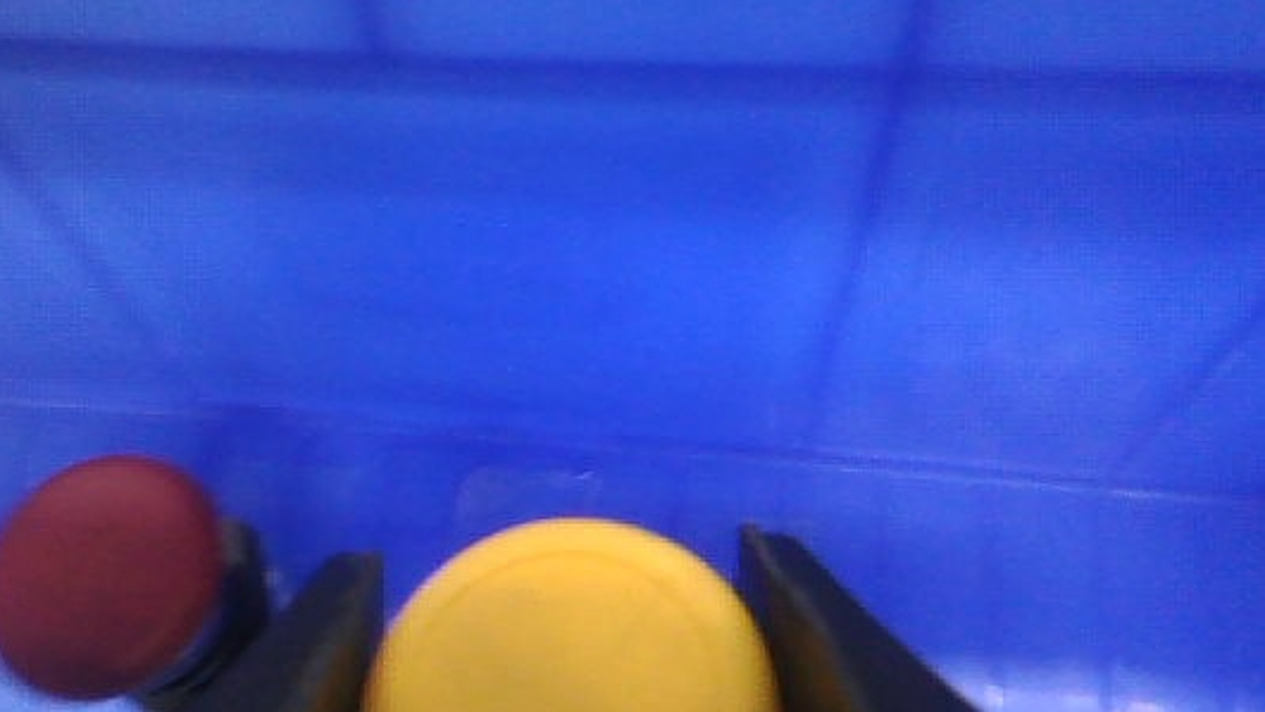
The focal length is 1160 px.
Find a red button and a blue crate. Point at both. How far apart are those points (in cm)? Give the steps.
Red button: pixel (103, 572), depth ~ 18.1 cm
Blue crate: pixel (441, 175), depth ~ 17.9 cm
Offset across the image ~ 8.1 cm
Depth offset = 18.1 - 17.9 = 0.2 cm
Total distance = sqrt(offset across the image**2 + depth offset**2) = sqrt(8.1**2 + 0.2**2) = 8.1 cm
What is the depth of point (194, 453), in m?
0.267
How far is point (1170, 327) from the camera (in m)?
0.188
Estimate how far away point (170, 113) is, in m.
0.175
